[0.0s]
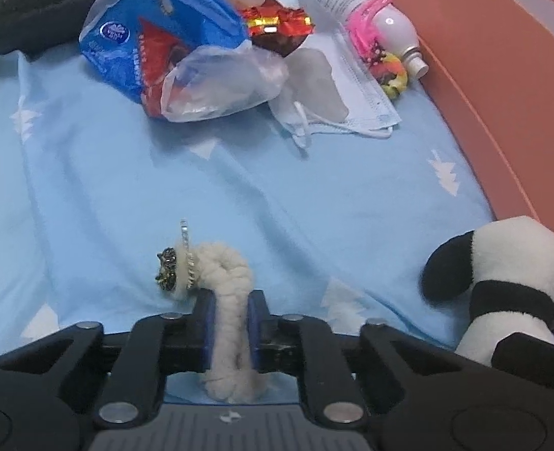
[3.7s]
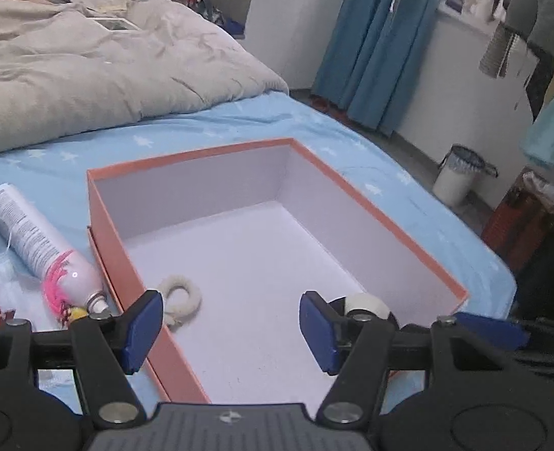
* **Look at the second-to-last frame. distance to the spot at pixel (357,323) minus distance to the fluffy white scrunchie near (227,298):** 2.9 centimetres
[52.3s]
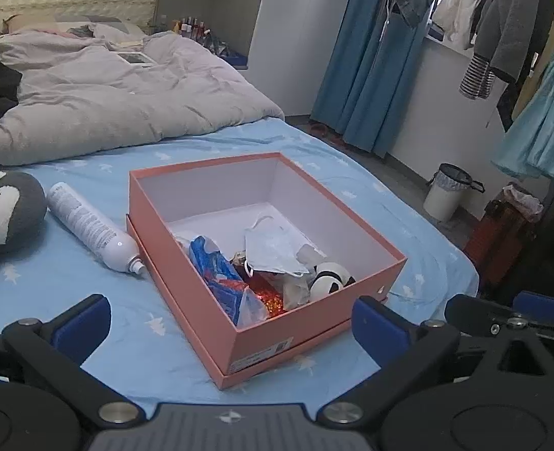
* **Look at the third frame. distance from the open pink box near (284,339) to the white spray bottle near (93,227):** 33.5 centimetres
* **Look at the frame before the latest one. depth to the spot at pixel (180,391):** 27.9 centimetres
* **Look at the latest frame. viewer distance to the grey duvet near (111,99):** 79.0 centimetres
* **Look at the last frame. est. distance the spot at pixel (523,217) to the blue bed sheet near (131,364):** 170.3 centimetres
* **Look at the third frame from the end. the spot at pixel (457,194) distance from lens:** 24.1 centimetres
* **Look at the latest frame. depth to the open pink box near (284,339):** 45.3 centimetres
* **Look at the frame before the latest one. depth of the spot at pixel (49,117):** 53.4 centimetres
